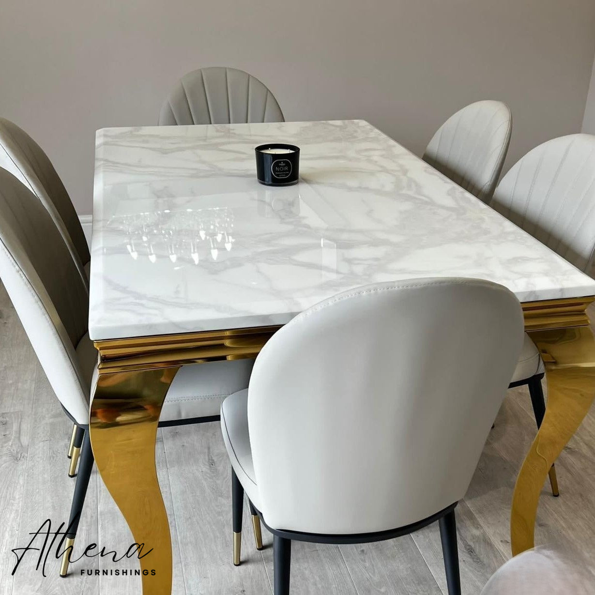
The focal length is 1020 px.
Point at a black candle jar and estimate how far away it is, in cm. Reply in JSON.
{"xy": [277, 164], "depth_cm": 254.4}
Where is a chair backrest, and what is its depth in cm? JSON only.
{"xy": [381, 404], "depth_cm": 178.8}
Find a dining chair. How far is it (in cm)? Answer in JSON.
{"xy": [220, 99], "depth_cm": 351.2}
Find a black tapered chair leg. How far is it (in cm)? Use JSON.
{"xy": [78, 500], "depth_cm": 235.0}
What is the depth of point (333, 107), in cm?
423.1
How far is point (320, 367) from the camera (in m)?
1.73
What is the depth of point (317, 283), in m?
2.04
